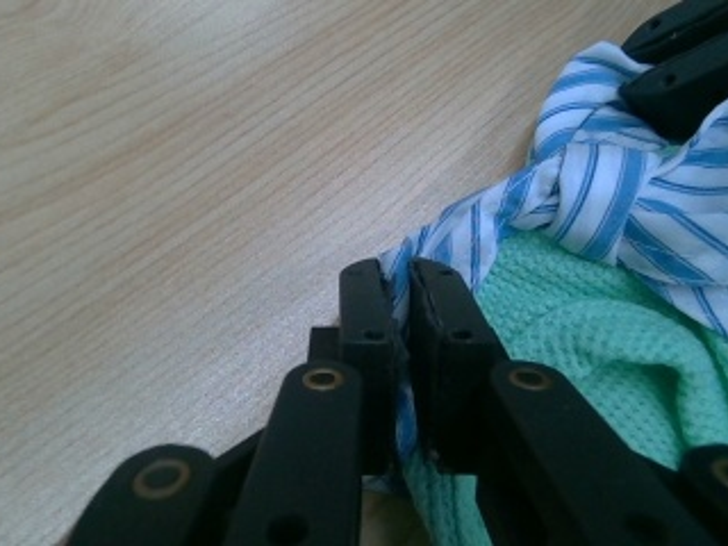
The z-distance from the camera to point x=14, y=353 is 10.3 centimeters.
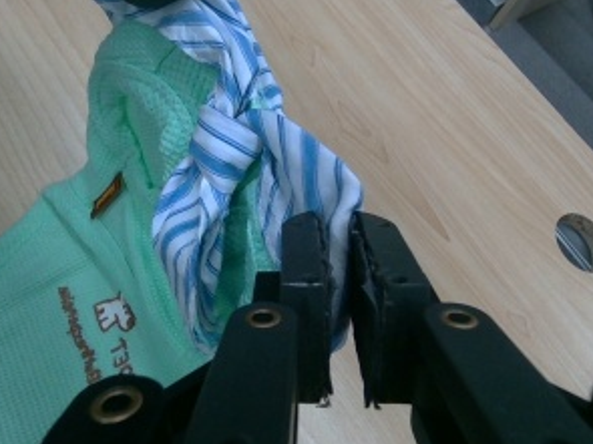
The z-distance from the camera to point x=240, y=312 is 7.0 centimeters.
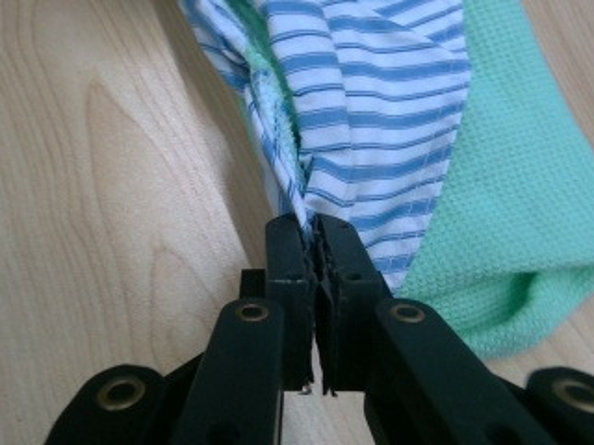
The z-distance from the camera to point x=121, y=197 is 11.5 centimeters.
